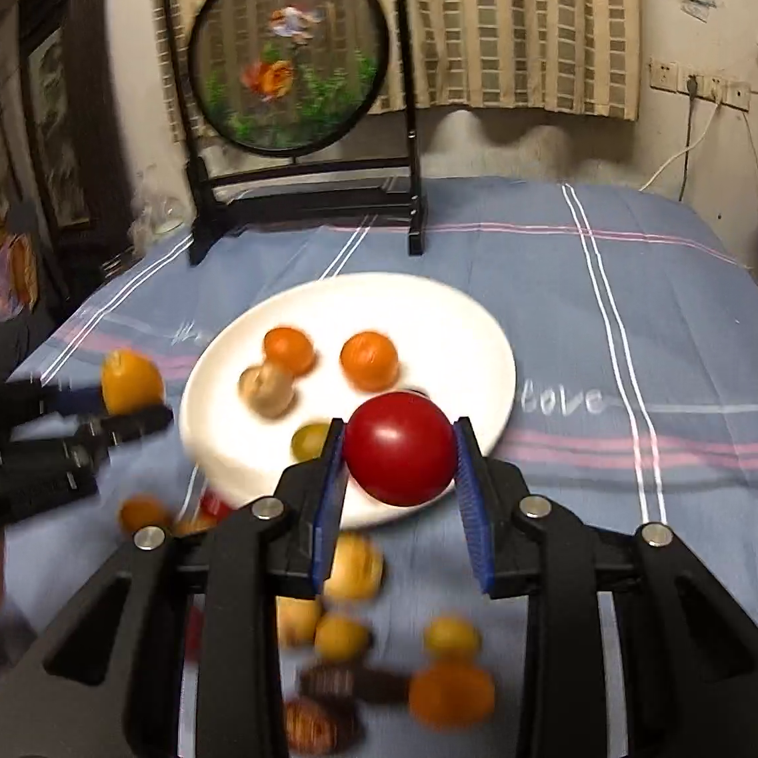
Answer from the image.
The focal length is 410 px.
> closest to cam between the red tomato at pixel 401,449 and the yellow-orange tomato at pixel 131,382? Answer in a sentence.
When the red tomato at pixel 401,449 and the yellow-orange tomato at pixel 131,382 are compared by distance to the camera, the closer is the red tomato.
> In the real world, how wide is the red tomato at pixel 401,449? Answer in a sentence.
The real width of the red tomato at pixel 401,449 is roughly 30 mm.
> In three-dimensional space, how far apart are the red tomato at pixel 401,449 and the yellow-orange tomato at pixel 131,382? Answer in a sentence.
From the red tomato at pixel 401,449 to the yellow-orange tomato at pixel 131,382 it is 153 mm.
